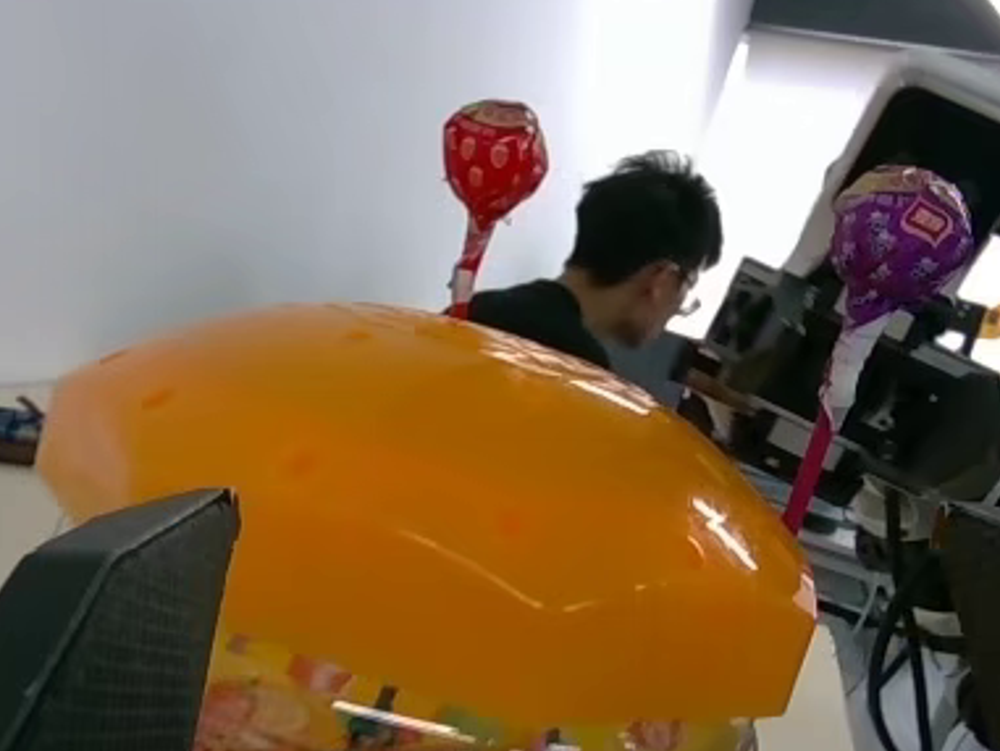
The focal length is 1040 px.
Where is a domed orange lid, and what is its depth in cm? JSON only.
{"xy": [481, 523], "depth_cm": 14.1}
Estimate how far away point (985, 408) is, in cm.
24.3
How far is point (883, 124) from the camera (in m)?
0.26
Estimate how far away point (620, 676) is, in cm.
14.7
